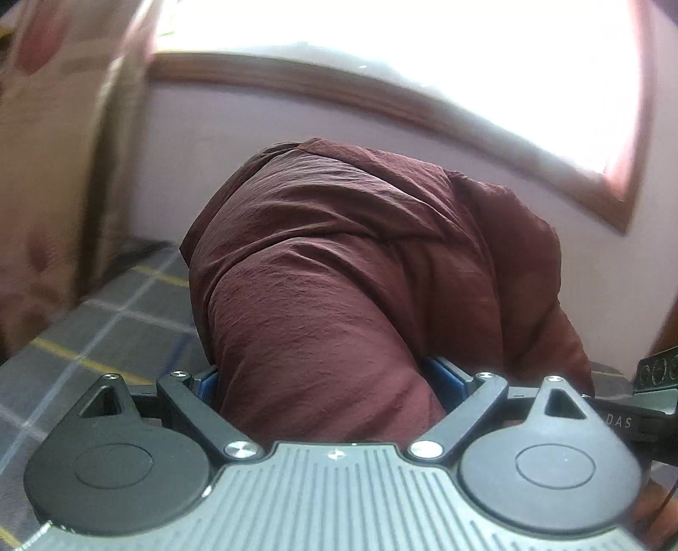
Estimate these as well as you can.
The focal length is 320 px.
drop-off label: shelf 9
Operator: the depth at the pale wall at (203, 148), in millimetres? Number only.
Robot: 520
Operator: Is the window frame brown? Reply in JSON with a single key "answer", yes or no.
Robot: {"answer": "yes"}
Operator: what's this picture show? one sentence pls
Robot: It shows a gripper's view of a crumpled maroon cloth item between its jaws, in a room with a bright window.
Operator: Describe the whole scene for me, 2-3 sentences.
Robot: A gripper with dark grey jaws and a ribbed light grey base is in the foreground, with a bunched maroon cloth item at its jaws. Behind it are a grey checked fabric surface, a pale wall and a patterned curtain on the left. A bright wood-framed window is at the top.
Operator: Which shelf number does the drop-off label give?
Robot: The label gives shelf 9.
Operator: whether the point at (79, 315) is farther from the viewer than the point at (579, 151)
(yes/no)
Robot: No.
